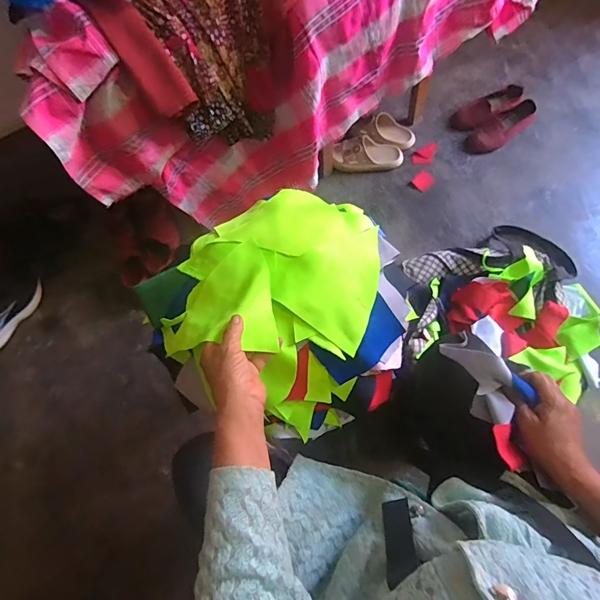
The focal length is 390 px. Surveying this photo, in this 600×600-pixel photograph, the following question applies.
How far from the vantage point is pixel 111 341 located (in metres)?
0.997

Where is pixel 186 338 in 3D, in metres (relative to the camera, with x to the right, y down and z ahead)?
(-0.146, 0.050, 0.501)

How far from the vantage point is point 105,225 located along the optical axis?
106.1cm

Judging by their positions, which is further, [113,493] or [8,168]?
[8,168]

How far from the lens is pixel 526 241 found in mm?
1052

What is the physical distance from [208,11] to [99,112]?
0.252 metres

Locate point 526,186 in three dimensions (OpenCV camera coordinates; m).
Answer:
(0.650, -0.323, 1.158)

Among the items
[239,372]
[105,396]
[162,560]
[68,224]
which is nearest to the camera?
[239,372]

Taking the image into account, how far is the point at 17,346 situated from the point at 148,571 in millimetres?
640

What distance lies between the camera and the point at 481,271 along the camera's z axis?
995 millimetres

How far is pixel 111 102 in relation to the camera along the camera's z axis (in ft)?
2.237

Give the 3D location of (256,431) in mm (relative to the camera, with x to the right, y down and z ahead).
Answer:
(-45, 138, 405)

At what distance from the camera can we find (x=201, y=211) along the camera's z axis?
0.957 meters

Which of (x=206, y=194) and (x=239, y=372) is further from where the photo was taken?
(x=206, y=194)

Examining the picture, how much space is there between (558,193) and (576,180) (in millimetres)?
66

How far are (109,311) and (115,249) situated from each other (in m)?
0.170

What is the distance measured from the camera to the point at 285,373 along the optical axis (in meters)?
0.491

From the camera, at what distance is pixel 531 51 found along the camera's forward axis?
1416mm

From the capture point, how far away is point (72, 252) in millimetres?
1061

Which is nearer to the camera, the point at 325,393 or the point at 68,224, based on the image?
the point at 325,393

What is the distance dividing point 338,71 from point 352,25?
0.259 ft

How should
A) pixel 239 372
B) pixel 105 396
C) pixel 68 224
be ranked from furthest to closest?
pixel 68 224 → pixel 105 396 → pixel 239 372

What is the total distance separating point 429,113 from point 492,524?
126.8 centimetres
